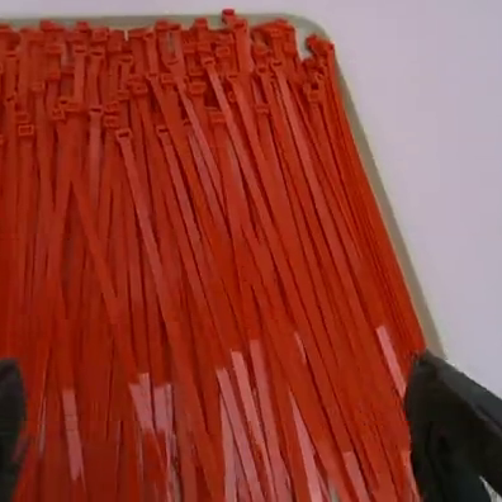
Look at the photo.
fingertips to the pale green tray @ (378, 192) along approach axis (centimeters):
21
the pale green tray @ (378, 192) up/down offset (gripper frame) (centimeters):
down 6
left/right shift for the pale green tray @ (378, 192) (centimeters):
right 10
